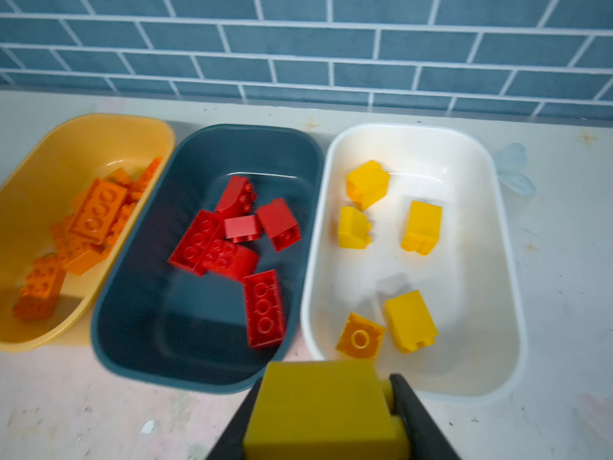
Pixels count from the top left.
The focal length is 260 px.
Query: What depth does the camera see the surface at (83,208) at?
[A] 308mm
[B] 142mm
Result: [A]
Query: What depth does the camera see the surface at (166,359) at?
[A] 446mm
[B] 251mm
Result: [B]
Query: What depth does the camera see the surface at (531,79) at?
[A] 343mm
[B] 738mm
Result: [A]
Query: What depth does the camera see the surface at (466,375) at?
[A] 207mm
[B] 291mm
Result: [A]
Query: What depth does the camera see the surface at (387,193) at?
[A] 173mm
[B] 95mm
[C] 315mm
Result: [C]
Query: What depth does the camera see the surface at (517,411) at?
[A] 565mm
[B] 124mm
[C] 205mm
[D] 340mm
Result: [C]
